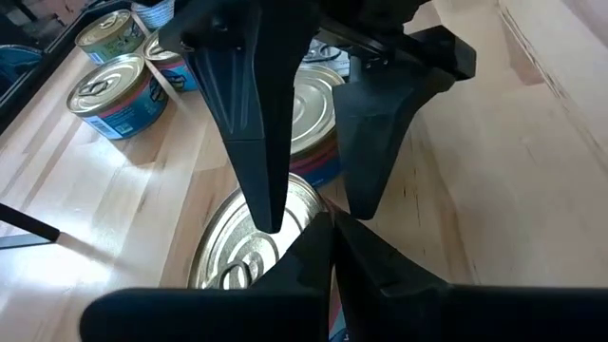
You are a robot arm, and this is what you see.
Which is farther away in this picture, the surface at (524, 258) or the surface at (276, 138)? The surface at (524, 258).
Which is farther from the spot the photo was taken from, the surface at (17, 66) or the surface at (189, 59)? The surface at (17, 66).
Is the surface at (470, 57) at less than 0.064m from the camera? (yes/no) No.
